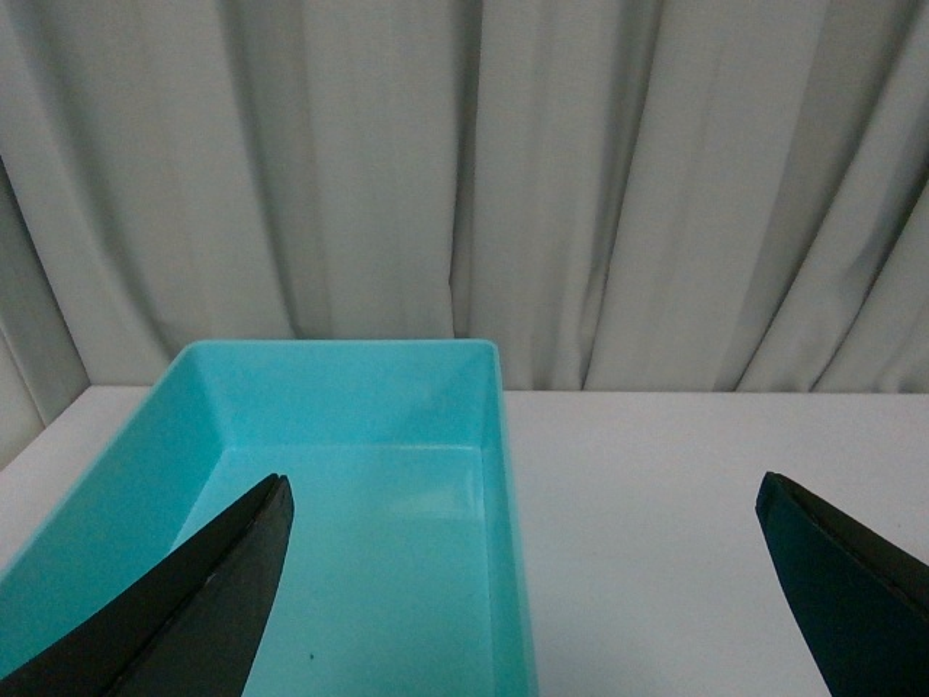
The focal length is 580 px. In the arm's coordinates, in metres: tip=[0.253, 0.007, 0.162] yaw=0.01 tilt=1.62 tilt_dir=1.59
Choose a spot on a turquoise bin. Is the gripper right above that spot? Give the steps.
Turquoise bin: at (502, 436)
Where the gripper would land: below the image
Offset right in the image ≈ 0.017 m
Offset up in the image ≈ 0.209 m
Image right, in the arm's axes = (cos(yaw), sin(yaw)) = (cos(0.01), sin(0.01)) = (1.000, 0.010)
Image up, in the arm's axes = (-sin(yaw), cos(yaw)) = (-0.010, 1.000)
Move = offset right × image right + offset up × image up = 0.017 × (1.000, 0.010) + 0.209 × (-0.010, 1.000) = (0.015, 0.209) m
Goal = tip + move = (0.253, 0.007) + (0.015, 0.209) = (0.268, 0.216) m
Length of the move = √(0.015² + 0.209²) = 0.210 m
Lined up (within 0.02 m)? 0.210 ≥ 0.02, so no
